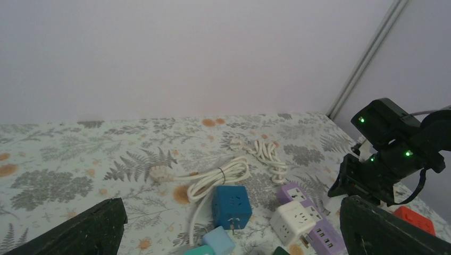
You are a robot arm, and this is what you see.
Prompt: Supposing the image were spun a quarter turn four times, would the purple power strip lie to the right or left of the plug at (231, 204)?
Response: Right.

Prompt: Which half of the photo would a careless crop have to discard to lose the purple power strip, right or left?
Response: Right.

